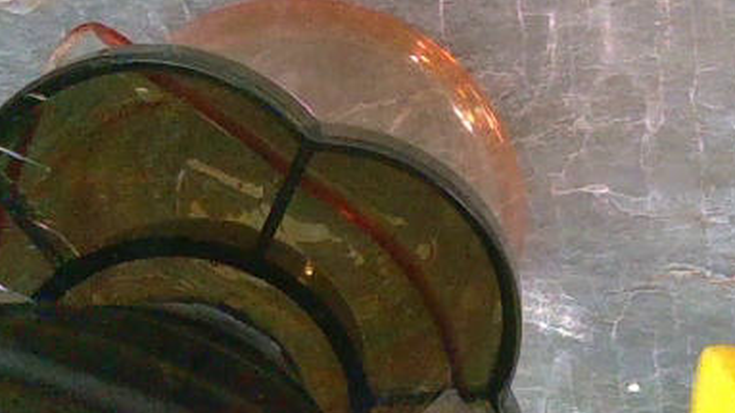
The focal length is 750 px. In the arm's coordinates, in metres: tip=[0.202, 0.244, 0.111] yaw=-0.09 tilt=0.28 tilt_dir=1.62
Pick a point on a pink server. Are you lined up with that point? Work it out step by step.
Pink server: at (402, 98)
Where the gripper would land: (451, 363)
Error right in the image ≈ -0.016 m
Error up in the image ≈ 0.020 m
Image right, in the arm's axes = (cos(yaw), sin(yaw)) = (cos(-0.09), sin(-0.09)) = (0.996, -0.090)
Image up, in the arm's axes = (-sin(yaw), cos(yaw)) = (0.090, 0.996)
Move = error right × image right + error up × image up = -0.016 × (0.996, -0.090) + 0.020 × (0.090, 0.996) = (-0.014, 0.021) m
New position = tip + move = (0.202, 0.244) + (-0.014, 0.021) = (0.188, 0.265) m
Distance to move = √((-0.014)² + 0.021²) = 0.025 m
Lined up (within 0.02 m)? 0.025 ≥ 0.02, so no
